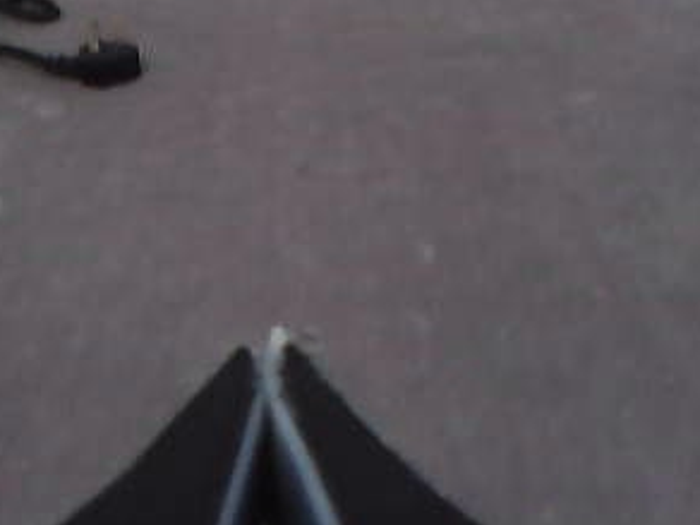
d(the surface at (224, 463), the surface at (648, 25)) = 66.4 cm
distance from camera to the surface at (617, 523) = 34.1 cm
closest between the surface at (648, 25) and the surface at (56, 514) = the surface at (56, 514)
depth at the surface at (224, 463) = 9.9 cm
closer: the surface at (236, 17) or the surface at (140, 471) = the surface at (140, 471)
